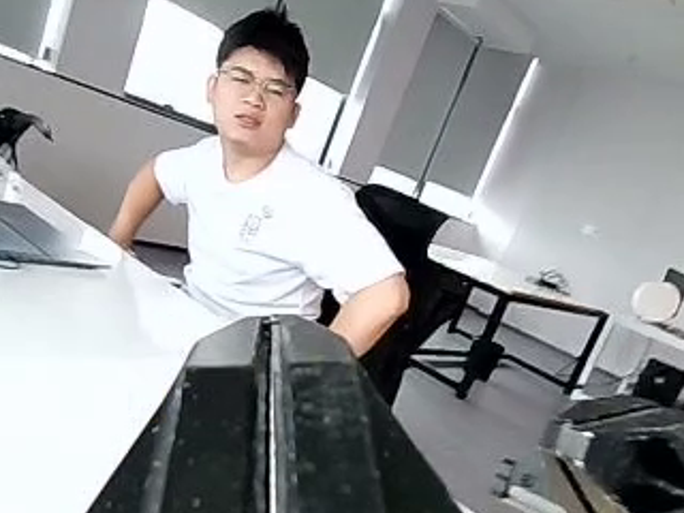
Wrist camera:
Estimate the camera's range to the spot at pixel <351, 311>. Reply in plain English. Around 1.113 m.
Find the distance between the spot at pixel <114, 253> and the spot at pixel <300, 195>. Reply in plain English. Roughly 0.339 m.
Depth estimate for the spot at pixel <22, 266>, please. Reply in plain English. Approximately 0.853 m.
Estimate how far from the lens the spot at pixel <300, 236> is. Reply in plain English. It's 1.122 m away.
